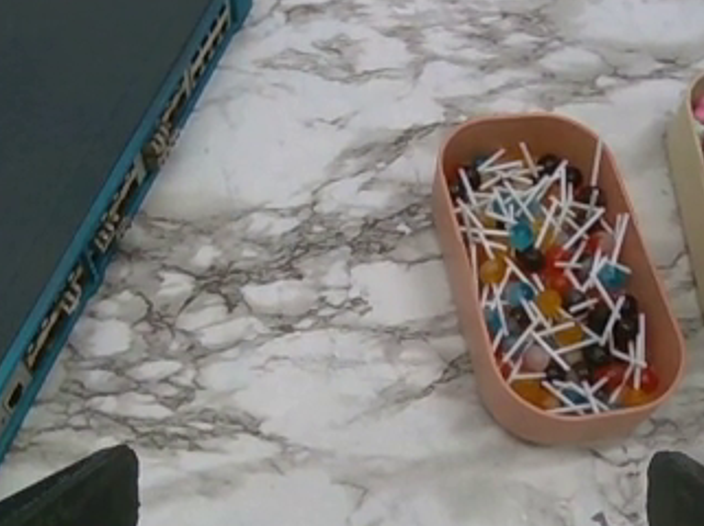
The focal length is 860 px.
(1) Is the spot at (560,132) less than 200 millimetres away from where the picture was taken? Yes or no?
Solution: no
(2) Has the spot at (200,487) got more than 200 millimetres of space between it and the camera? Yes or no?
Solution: yes
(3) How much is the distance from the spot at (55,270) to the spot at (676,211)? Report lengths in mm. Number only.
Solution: 355
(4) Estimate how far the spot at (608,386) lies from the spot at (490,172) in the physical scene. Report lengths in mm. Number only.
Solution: 144
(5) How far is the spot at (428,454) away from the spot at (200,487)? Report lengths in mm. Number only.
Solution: 113
